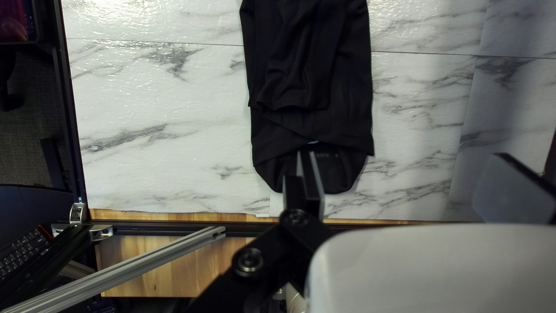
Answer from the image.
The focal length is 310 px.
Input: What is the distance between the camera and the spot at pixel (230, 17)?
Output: Its depth is about 0.44 meters.
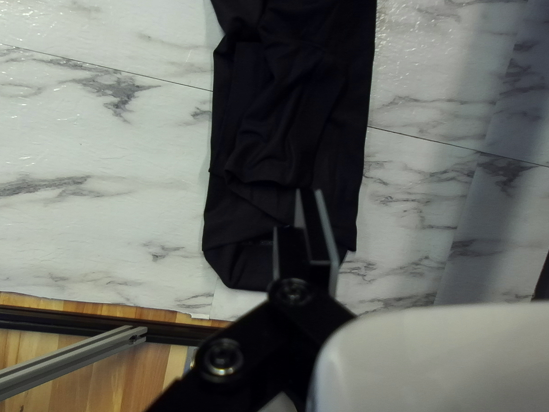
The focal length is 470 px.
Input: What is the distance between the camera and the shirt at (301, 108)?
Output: Its depth is about 0.52 meters.
